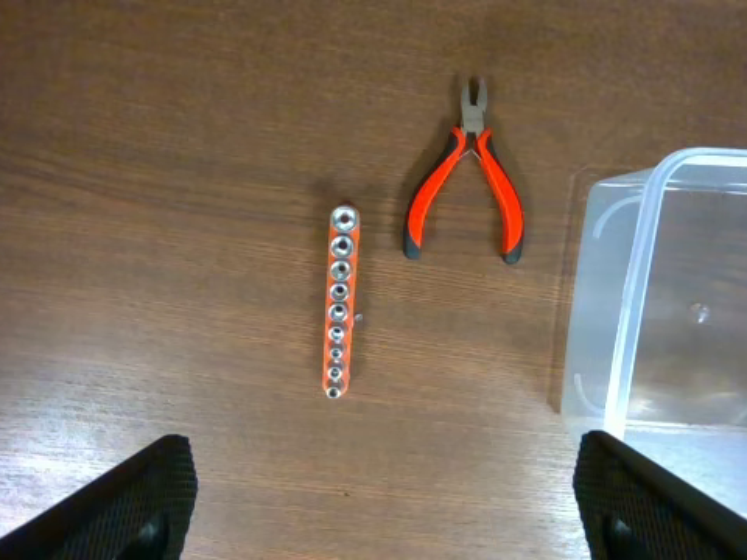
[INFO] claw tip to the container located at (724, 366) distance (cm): 32.9
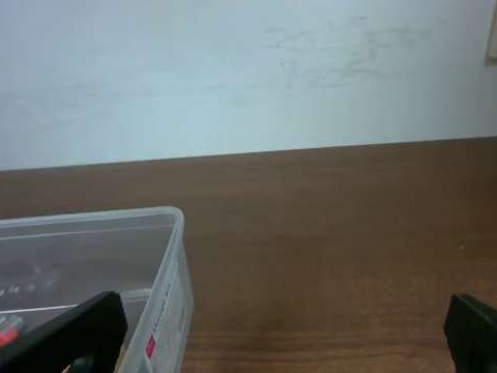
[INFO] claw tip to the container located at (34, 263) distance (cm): 31.1
